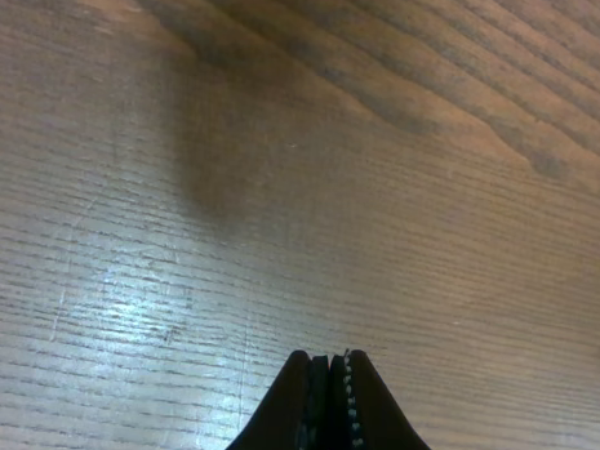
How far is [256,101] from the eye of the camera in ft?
0.555

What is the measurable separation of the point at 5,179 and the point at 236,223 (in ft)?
0.275

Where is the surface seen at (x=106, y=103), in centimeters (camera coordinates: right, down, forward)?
(-7.1, -4.5, 15.9)

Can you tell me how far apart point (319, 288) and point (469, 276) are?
0.077 m

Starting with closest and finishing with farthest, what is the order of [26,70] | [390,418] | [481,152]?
[390,418] → [26,70] → [481,152]

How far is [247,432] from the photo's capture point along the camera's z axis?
0.061m

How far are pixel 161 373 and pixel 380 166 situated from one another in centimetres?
13.0

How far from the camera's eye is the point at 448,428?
220mm

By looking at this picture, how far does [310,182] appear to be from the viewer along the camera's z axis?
0.179 m

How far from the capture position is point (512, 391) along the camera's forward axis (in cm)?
22.4

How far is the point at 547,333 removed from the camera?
22.1cm

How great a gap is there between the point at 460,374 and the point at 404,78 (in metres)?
0.152

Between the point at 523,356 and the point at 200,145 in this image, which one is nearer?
the point at 200,145

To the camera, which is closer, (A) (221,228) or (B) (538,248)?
(A) (221,228)

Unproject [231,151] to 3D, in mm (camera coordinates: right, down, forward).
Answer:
(-27, -30, 171)

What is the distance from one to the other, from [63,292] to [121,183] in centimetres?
4.8

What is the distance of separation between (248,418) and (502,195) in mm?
161

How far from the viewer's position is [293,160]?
176mm

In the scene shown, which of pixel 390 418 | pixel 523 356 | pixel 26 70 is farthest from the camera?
pixel 523 356

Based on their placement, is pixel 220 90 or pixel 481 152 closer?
pixel 220 90

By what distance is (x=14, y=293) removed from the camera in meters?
0.165

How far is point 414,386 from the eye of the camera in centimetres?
21.0

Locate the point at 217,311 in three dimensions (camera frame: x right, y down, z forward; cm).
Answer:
(-3.5, 3.7, 18.2)
